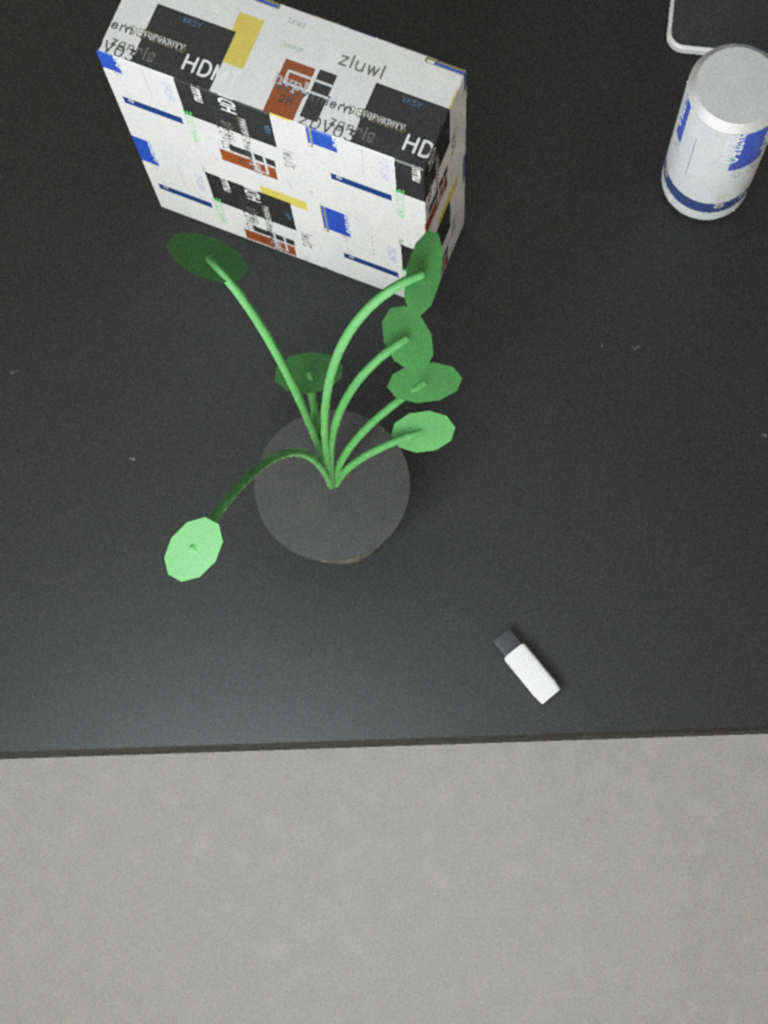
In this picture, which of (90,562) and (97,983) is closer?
(90,562)

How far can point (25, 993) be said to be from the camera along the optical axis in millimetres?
1868

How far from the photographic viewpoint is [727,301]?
1.09 meters

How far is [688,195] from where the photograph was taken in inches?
42.25

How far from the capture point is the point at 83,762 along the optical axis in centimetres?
191.5

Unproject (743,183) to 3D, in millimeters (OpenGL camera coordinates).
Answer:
(210, 192, -1056)

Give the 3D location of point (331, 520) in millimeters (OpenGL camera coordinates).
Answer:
(-29, -5, -994)

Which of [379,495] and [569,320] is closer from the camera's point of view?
[379,495]

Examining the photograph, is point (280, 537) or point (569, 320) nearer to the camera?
point (280, 537)

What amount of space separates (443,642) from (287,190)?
0.900 ft

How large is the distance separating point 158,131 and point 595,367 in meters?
0.29

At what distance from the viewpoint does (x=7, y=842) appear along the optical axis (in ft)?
6.24

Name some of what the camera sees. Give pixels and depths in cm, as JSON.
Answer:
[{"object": "plug", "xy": [526, 666], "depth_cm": 104.1}]

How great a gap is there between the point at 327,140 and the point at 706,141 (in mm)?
226

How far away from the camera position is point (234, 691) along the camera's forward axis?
41.51 inches

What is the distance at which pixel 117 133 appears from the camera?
1.13m

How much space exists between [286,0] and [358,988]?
42.52 inches

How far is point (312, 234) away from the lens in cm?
105.5
